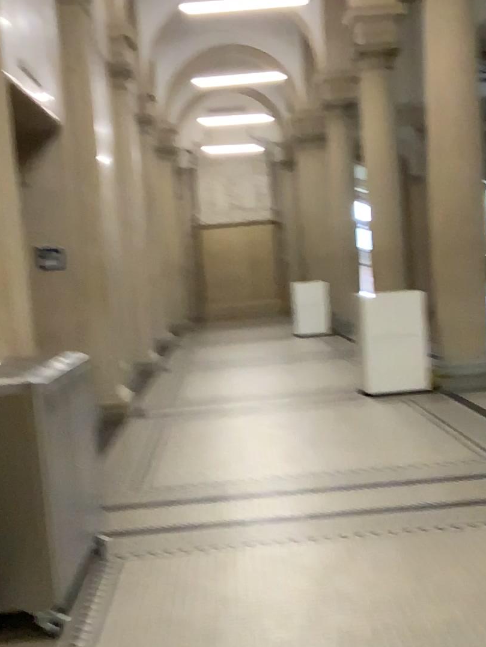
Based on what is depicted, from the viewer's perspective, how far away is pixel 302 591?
400 centimetres

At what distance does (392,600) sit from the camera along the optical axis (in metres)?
3.81

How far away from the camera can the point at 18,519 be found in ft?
11.9

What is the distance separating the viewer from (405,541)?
4.59m
